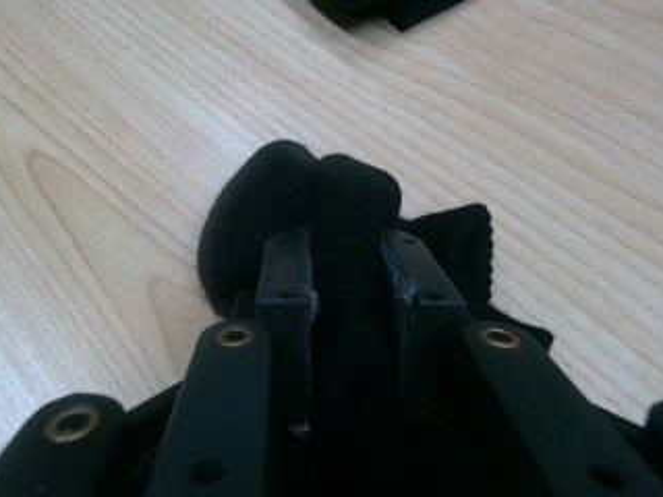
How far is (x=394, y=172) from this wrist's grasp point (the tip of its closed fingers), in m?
0.04

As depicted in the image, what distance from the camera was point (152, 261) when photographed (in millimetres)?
116

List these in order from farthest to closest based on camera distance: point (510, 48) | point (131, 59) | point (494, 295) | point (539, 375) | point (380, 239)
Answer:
point (510, 48), point (131, 59), point (494, 295), point (380, 239), point (539, 375)

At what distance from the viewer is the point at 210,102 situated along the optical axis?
0.478ft

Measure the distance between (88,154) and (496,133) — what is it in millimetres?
130

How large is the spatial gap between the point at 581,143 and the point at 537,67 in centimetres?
3.7

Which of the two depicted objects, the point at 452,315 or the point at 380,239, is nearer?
the point at 452,315

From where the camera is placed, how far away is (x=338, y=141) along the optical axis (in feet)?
0.47

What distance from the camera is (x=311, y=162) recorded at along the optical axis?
3.99 inches

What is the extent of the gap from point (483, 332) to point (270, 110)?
4.10 inches

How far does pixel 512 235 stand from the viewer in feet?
0.44

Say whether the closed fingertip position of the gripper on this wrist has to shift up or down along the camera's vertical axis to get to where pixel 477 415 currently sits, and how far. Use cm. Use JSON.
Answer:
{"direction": "down", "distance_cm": 1.7}

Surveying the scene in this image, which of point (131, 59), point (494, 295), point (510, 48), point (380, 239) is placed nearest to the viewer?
point (380, 239)

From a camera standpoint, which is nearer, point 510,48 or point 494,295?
point 494,295

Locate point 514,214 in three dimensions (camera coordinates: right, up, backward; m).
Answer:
(0.054, 0.010, -0.139)

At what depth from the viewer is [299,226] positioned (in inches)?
3.74

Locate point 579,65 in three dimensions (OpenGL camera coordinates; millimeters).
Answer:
(93, 69, -177)

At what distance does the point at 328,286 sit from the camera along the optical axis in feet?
0.28

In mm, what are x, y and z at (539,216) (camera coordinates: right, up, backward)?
(62, 10, -140)

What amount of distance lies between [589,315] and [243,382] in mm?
104

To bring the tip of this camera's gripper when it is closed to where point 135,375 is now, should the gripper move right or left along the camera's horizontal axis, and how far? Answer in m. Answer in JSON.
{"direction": "left", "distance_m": 0.046}

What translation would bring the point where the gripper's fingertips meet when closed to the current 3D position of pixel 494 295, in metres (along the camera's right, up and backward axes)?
(0.041, -0.005, -0.005)

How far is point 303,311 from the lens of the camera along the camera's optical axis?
0.241 ft

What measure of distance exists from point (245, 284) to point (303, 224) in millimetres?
18

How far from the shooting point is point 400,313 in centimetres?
8.0

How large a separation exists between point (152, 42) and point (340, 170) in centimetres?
10.6

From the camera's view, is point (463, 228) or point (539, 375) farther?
point (463, 228)
